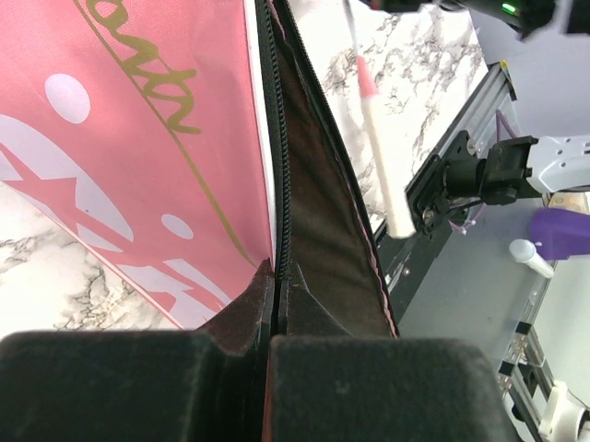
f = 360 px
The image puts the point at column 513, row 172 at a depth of 49 cm.
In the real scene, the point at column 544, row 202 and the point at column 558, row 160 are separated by 50 cm, point to point.
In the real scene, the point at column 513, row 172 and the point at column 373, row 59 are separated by 25 cm, point to point.
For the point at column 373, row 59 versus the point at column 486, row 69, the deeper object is the point at column 486, row 69.
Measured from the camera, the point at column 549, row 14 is 26 cm away.
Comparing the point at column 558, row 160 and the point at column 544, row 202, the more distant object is the point at column 544, row 202.
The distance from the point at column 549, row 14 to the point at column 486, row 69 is 49 cm.
